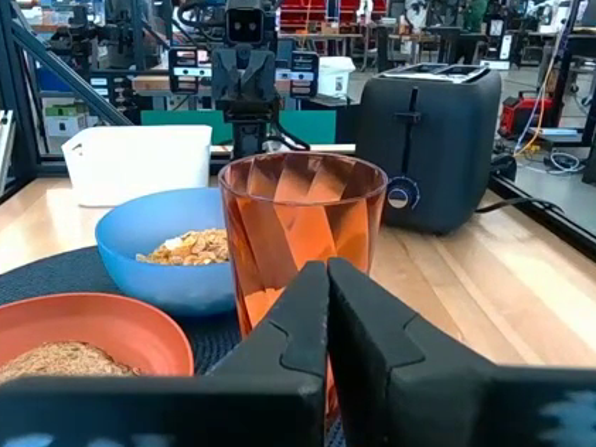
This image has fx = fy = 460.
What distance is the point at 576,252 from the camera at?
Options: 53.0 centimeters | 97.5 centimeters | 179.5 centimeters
53.0 centimeters

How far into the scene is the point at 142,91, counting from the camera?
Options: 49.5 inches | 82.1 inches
82.1 inches

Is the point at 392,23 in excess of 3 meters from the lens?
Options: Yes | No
Yes

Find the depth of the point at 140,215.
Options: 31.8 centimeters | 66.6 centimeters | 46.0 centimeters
46.0 centimeters

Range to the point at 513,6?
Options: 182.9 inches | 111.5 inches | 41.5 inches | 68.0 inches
182.9 inches

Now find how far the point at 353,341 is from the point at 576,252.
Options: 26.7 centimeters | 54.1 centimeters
54.1 centimeters

